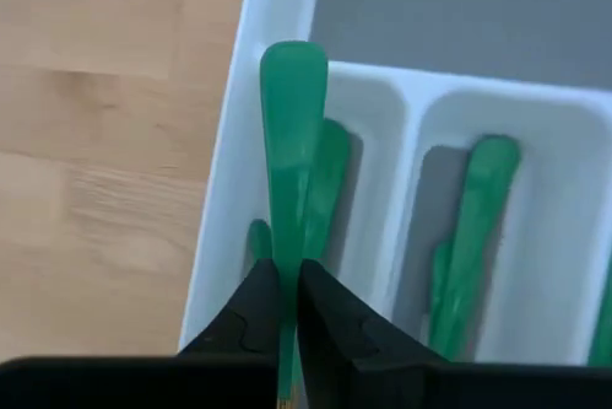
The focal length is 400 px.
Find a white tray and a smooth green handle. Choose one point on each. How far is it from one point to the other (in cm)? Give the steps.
White tray: at (529, 98), depth ~ 12.1 cm
Smooth green handle: at (293, 63), depth ~ 10.3 cm
Gap in the image plane ~ 7.5 cm
Depth gap = 12.1 - 10.3 = 1.8 cm
Distance = sqrt(gap in the image plane**2 + depth gap**2) = sqrt(7.5**2 + 1.8**2) = 7.7 cm
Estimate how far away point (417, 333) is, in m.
0.160
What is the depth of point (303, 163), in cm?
9.9
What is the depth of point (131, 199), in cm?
19.6
